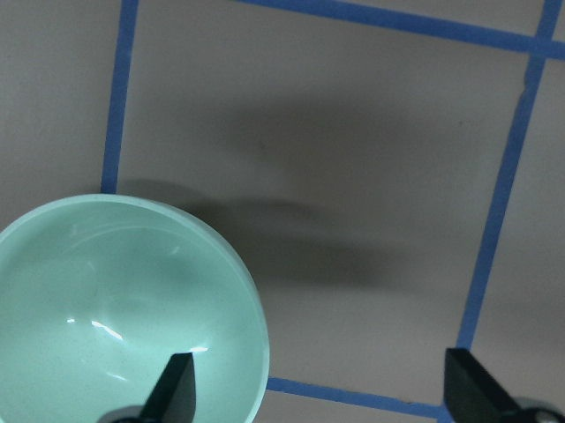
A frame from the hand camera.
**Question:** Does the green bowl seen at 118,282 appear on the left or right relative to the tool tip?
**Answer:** left

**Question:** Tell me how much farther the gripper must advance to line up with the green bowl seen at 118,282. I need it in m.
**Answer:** 0.090

